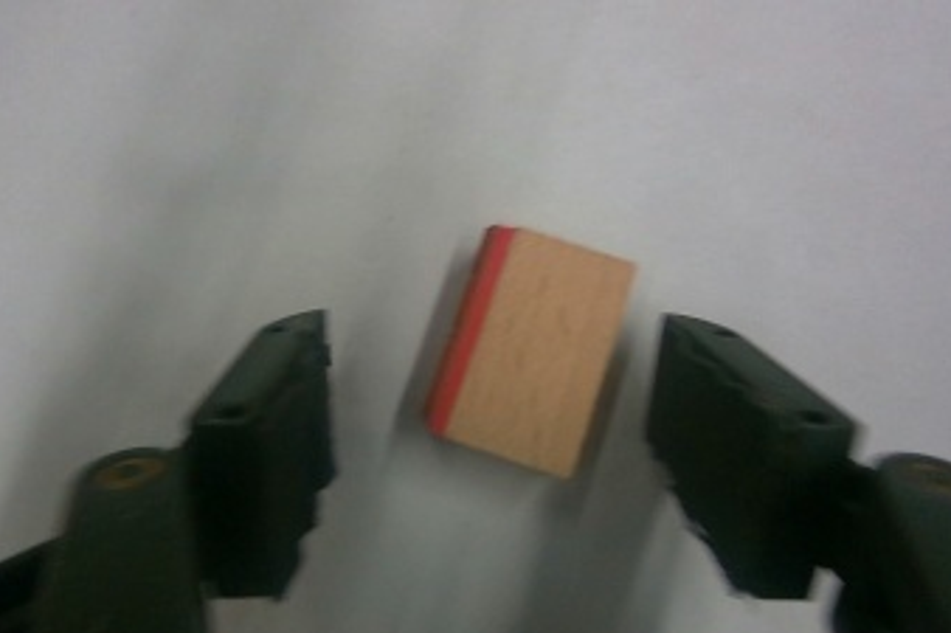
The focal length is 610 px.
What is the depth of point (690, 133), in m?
0.115
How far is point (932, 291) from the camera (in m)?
0.110
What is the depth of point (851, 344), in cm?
10.9
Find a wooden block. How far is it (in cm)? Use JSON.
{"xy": [516, 386], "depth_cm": 9.4}
